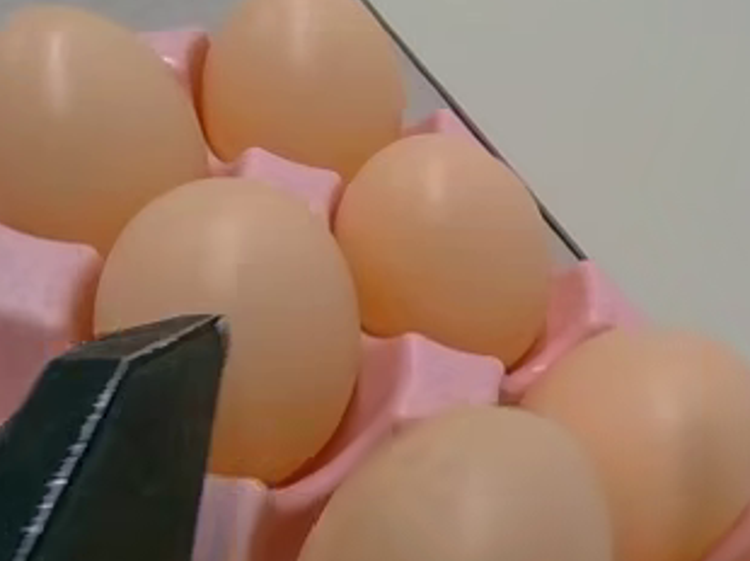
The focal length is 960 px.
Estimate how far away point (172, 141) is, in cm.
15.2
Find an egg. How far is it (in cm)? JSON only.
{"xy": [231, 247], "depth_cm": 13.2}
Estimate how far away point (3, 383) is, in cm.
13.0
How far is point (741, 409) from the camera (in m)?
0.15
